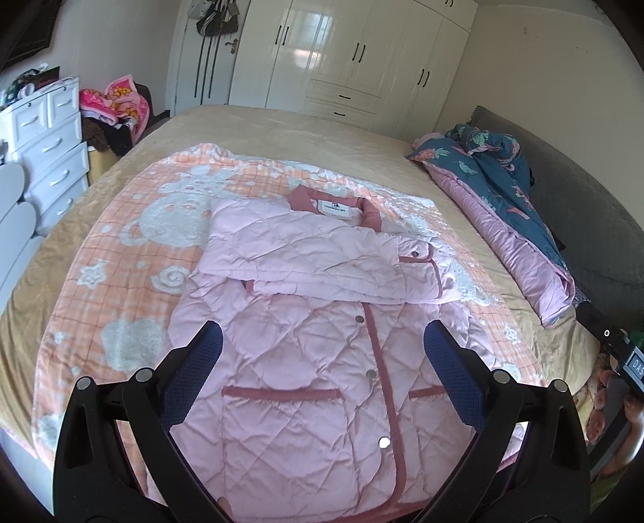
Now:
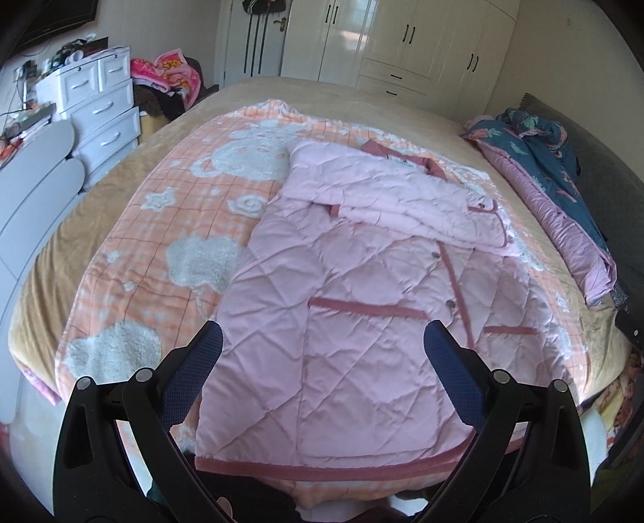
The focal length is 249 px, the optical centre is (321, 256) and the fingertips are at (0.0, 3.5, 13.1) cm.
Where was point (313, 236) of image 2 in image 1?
[227, 318]
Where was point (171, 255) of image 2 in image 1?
[106, 339]
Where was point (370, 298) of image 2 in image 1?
[280, 383]
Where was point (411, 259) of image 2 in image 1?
[329, 331]
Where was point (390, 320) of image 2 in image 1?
[300, 405]
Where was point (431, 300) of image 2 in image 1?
[347, 377]
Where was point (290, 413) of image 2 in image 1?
[217, 485]
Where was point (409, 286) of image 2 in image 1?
[323, 364]
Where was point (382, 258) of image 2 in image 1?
[296, 336]
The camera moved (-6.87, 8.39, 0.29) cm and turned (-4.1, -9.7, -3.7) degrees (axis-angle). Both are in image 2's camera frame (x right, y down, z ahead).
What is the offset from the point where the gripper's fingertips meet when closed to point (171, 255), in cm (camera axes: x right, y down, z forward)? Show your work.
Match in image 1: (106, 339)
Lens distortion: too large to triangulate
Depth by eye: about 29.8 cm
Right of the camera: about -20.7 cm
Down from the camera: about -0.1 cm
From the fingertips = (right, down, depth) - fingertips = (-20.7, -0.1, 29.8) - (0.0, 3.5, 13.1) = (-20.7, -3.6, 16.7) cm
Would the fingertips close on that exact spot? no
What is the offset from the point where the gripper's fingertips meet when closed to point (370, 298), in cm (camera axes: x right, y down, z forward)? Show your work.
Match in image 1: (280, 383)
Lens distortion: too large to triangulate
Depth by eye: about 28.5 cm
Right of the camera: about 5.7 cm
Down from the camera: about 5.0 cm
From the fingertips = (right, down, depth) - fingertips = (5.7, 5.0, 28.5) - (0.0, 3.5, 13.1) = (5.7, 1.5, 15.4) cm
Would the fingertips close on that exact spot? no
